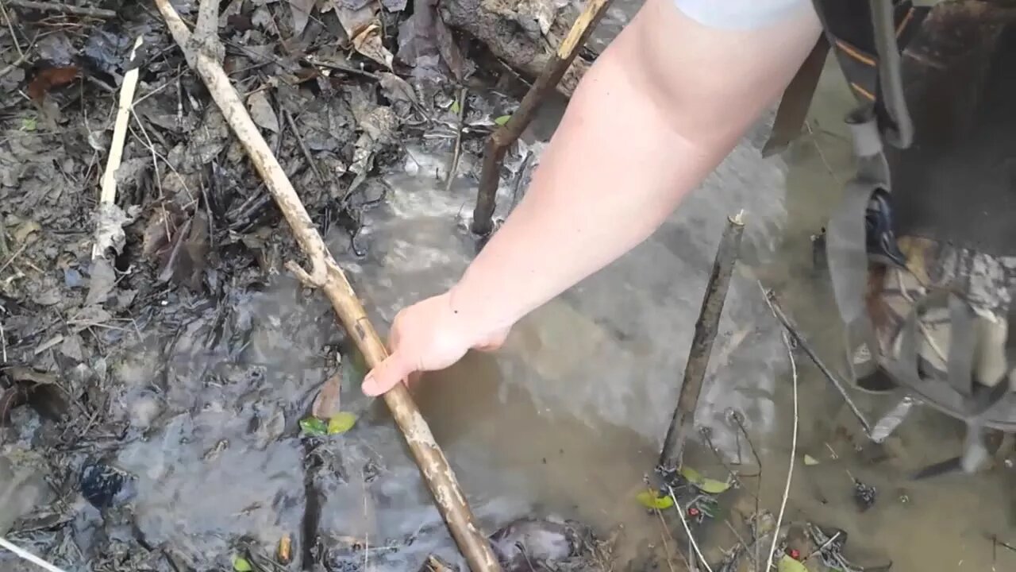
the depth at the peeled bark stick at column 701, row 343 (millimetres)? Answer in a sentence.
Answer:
Along the camera's viewing axis, the peeled bark stick at column 701, row 343 is 1296 mm out.
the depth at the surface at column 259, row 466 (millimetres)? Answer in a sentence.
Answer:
Along the camera's viewing axis, the surface at column 259, row 466 is 1383 mm out.
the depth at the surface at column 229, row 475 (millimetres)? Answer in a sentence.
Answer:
Along the camera's viewing axis, the surface at column 229, row 475 is 1375 mm out.
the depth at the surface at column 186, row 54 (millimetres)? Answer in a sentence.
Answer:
Along the camera's viewing axis, the surface at column 186, row 54 is 1502 mm out.
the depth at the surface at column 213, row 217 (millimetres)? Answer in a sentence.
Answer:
Along the camera's viewing axis, the surface at column 213, row 217 is 1477 mm out.
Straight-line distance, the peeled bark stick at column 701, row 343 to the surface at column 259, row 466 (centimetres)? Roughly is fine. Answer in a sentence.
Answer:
Measured point to point, the peeled bark stick at column 701, row 343 and the surface at column 259, row 466 are 51 cm apart.
